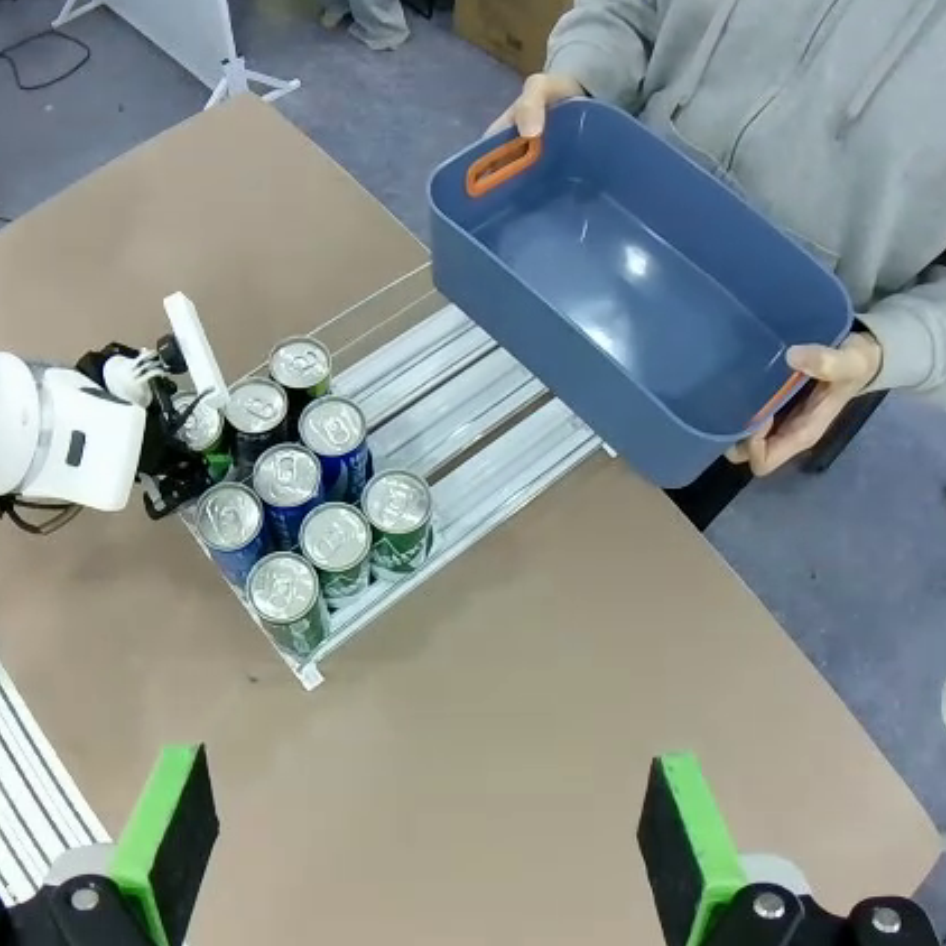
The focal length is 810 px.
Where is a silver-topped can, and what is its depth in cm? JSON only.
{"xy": [337, 530], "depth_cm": 57.8}
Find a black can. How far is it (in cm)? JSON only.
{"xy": [258, 411], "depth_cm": 62.5}
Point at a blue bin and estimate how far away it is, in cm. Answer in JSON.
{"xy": [651, 299], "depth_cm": 62.3}
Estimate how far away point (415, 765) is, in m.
0.665
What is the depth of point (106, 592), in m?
0.704
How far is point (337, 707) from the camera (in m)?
0.679
